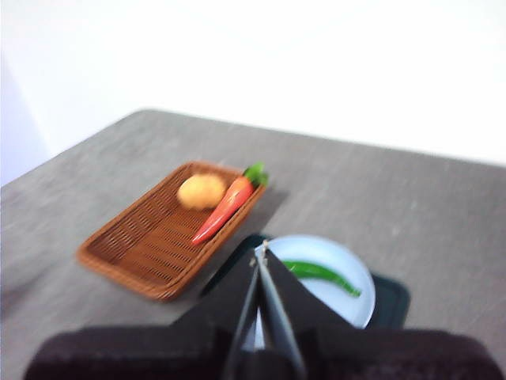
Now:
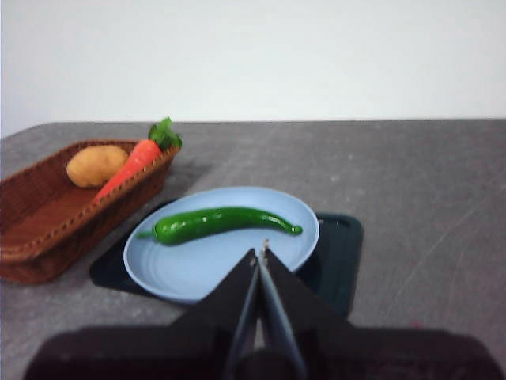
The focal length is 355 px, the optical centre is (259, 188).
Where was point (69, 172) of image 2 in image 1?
[179, 196]
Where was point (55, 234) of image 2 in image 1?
[181, 279]
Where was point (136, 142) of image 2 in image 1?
[232, 175]
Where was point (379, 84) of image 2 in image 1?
[456, 126]
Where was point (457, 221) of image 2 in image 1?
[491, 304]
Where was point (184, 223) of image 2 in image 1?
hidden
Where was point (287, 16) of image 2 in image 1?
[375, 54]
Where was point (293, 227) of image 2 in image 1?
[354, 289]
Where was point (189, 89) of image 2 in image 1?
[273, 102]
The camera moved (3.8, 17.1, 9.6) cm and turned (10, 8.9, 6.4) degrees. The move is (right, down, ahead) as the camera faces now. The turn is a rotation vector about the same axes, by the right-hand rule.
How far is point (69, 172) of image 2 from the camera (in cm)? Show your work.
In image 1: (179, 196)
Lens distortion: small
With the camera's turn undone = (179, 196) rotated by (-10, -8.9, -6.4) degrees = (121, 274)
Parallax in y = 274 - 172 = 102 px
Pixels from centre = 274 - 188 = 86 px
Depth = (focal length * move down - pixels from centre * move ahead) / parallax = (355 * 17.1 - 86 * 9.6) / 102 = (6070.5 - 825.6) / 102 = 5244.9 / 102 = 51.4 cm
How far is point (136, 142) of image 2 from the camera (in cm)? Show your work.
In image 1: (232, 175)
Lens distortion: small
With the camera's turn undone = (232, 175) rotated by (-10, -8.9, -6.4) degrees = (177, 244)
Parallax in y = 244 - 142 = 102 px
Pixels from centre = 244 - 188 = 56 px
Depth = (focal length * move down - pixels from centre * move ahead) / parallax = (355 * 17.1 - 56 * 9.6) / 102 = (6070.5 - 537.6) / 102 = 5532.9 / 102 = 54.2 cm
